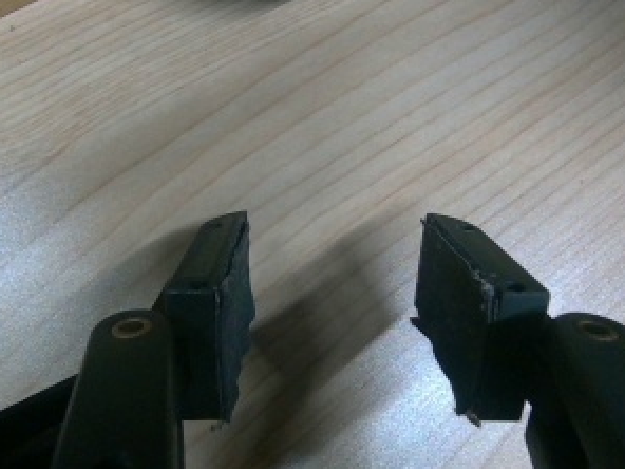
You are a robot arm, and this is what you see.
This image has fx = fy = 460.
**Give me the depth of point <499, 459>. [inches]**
4.5 in

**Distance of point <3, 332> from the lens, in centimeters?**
10.2 cm

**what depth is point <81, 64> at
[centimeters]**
11.9 cm

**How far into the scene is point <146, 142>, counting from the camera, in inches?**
4.6 in

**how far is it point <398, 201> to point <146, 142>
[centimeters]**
6.8 cm

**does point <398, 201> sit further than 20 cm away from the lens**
no

